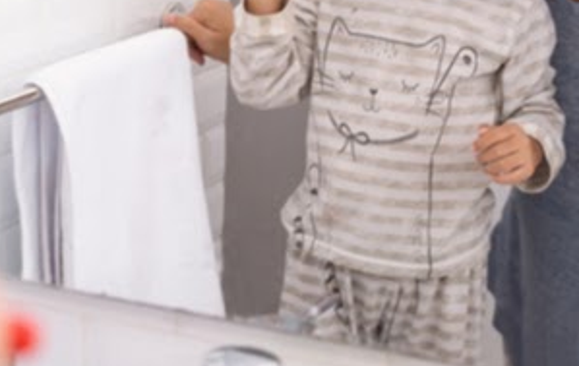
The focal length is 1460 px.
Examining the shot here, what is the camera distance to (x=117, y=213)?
3.59 feet

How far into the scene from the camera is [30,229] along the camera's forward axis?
1110 mm

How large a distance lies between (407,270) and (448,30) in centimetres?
16

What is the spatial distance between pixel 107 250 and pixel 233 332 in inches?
4.8

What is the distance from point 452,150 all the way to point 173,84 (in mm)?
220

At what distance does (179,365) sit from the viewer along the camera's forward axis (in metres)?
1.06

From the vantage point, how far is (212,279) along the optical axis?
3.44 ft

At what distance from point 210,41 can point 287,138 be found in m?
0.09

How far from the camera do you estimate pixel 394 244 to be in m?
0.99

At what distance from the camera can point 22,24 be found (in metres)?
1.09

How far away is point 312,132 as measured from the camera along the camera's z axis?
1.00m

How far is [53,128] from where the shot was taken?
1.11m

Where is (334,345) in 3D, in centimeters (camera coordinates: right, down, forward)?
(3, 11, 101)

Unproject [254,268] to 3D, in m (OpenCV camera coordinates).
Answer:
(-0.02, 0.06, 1.03)

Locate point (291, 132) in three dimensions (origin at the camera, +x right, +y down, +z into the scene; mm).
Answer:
(1, -35, 1012)

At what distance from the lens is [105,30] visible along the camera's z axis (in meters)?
1.09

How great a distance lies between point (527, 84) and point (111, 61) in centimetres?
32

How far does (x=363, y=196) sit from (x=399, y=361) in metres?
0.11
